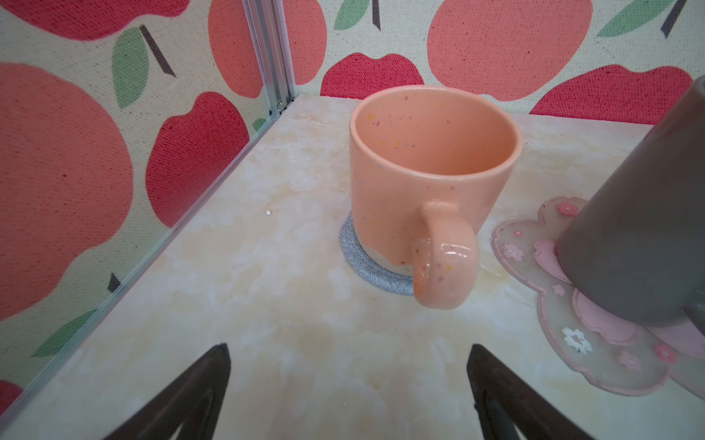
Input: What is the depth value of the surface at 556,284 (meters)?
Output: 0.177 m.
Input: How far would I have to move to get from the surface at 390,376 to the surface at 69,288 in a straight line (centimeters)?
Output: 26.4 cm.
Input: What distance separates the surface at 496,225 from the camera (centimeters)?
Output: 21.5 cm.
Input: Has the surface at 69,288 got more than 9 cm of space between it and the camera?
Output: Yes.
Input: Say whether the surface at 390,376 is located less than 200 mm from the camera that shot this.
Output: Yes.
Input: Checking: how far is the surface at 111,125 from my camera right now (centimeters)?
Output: 21.4 cm.
